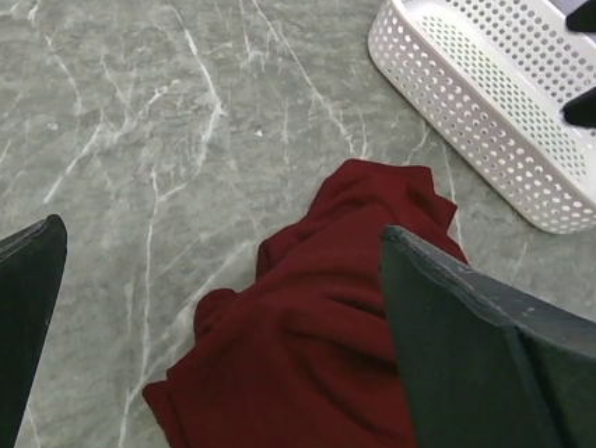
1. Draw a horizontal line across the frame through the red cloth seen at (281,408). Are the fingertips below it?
no
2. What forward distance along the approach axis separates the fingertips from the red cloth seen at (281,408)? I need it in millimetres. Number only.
13
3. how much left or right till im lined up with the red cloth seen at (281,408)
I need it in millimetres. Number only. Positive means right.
+29
